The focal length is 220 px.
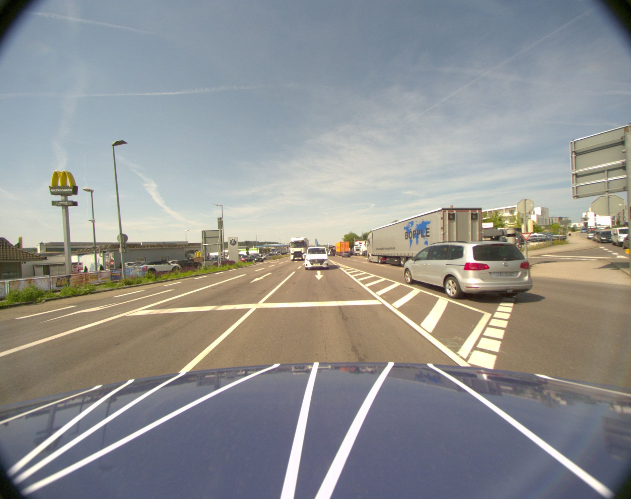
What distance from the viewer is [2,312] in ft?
28.2

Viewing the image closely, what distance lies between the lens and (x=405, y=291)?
28.4 feet

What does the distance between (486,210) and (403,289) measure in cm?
808

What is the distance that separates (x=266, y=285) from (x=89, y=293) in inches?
355

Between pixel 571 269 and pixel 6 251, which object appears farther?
pixel 6 251

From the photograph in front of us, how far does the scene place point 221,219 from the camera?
78.3ft

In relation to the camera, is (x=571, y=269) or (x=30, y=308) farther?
(x=571, y=269)

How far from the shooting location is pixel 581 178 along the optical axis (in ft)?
33.7

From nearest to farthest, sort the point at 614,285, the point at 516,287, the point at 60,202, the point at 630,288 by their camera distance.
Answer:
the point at 516,287
the point at 630,288
the point at 614,285
the point at 60,202

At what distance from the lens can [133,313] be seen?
22.8 feet

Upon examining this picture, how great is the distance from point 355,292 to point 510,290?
15.1 feet

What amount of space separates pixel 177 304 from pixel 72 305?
4985 millimetres

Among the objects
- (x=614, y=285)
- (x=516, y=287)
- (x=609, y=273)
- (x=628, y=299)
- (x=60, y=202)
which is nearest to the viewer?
(x=516, y=287)

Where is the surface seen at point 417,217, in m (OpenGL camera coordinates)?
(7.38, 2.52, -16.25)

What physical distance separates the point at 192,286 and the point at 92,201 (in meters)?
14.5

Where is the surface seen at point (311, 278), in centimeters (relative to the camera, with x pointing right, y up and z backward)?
(-29, -156, -1331)

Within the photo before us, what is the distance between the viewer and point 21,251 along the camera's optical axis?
17176mm

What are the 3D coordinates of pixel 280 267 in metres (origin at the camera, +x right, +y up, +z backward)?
(-3.77, -1.63, -23.23)

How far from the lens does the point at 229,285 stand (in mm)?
11846

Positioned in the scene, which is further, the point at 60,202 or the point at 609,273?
the point at 60,202

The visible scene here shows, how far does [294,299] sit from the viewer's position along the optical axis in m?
7.75

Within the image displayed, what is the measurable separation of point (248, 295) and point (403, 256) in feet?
46.6

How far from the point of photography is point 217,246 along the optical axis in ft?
78.6
